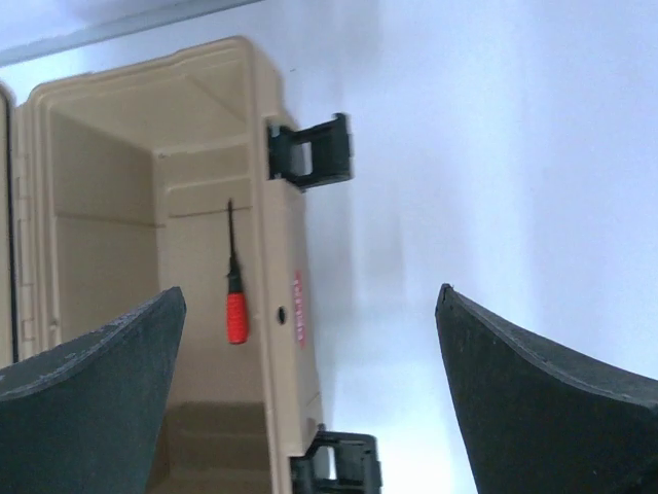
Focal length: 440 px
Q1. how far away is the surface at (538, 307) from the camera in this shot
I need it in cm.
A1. 44.8 centimetres

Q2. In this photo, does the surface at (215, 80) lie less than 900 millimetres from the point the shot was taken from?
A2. Yes

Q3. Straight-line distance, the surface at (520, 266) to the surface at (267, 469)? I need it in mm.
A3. 354 millimetres

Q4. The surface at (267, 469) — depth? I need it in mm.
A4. 501 millimetres

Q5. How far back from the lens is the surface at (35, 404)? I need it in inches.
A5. 2.7 inches

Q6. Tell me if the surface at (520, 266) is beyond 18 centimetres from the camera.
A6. Yes

